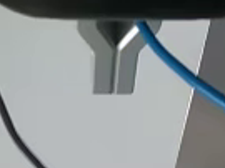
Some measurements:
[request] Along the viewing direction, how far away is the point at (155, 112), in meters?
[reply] It's about 0.309 m away.
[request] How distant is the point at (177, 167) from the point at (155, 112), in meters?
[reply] That's roughly 0.036 m.
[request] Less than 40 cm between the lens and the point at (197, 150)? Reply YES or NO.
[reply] YES
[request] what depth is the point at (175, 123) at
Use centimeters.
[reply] The camera is 30.3 cm from the point at (175, 123).
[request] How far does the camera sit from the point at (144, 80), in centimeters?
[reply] Around 32.0 cm.
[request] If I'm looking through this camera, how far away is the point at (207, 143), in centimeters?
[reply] Roughly 29.2 cm.
